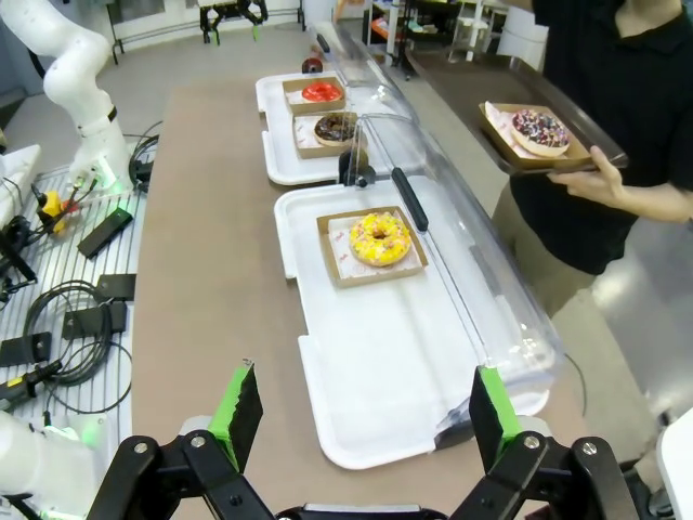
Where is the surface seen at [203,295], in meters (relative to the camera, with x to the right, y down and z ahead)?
(-0.216, 0.038, 0.564)

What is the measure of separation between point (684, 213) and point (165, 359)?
2.609 feet

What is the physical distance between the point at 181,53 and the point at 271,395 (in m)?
3.662

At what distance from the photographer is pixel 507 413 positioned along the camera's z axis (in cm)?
11.3

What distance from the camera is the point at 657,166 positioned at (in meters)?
0.457

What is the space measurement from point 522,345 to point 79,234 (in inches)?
37.88

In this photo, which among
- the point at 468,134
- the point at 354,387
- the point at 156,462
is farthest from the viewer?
the point at 468,134

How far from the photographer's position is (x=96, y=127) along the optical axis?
2.569ft

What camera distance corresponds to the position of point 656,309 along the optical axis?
163.4 cm

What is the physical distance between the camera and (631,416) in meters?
1.295

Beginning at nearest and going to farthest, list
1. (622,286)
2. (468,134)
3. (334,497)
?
(334,497)
(622,286)
(468,134)

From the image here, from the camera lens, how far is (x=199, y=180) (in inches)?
28.41

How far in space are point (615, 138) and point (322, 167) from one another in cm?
52.4

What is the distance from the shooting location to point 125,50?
3.184 meters

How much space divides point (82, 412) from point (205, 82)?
89.9 cm

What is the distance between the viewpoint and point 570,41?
0.501 m

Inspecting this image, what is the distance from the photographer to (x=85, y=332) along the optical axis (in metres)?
0.646

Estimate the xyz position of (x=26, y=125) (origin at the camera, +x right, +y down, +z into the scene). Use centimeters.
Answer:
(-283.9, -127.8, 247.7)

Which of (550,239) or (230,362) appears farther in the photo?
(550,239)

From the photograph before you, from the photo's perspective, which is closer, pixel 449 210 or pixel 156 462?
pixel 156 462

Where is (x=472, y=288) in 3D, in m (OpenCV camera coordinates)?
(0.121, 0.018, 0.368)

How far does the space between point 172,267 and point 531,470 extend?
60.8cm

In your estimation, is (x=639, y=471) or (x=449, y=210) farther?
(x=639, y=471)
